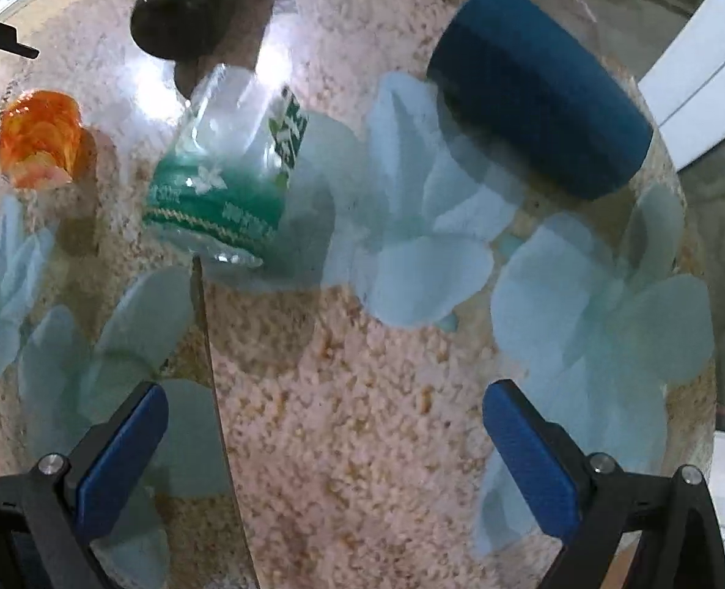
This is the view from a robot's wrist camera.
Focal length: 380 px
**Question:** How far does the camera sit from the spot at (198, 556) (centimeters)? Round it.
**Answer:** approx. 17cm

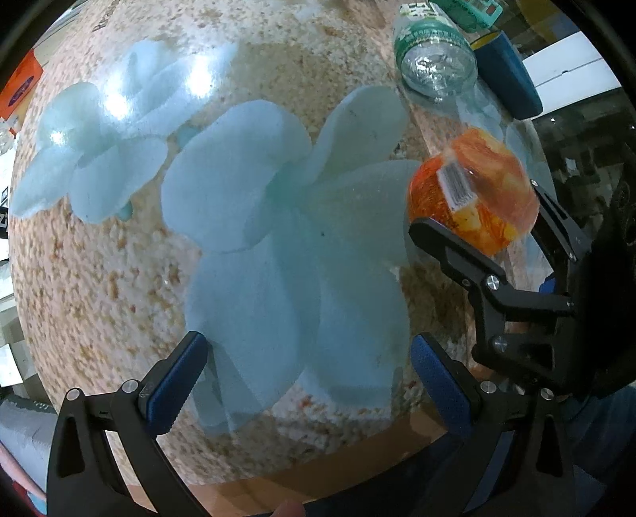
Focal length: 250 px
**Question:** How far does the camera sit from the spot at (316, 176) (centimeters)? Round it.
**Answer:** approx. 13cm

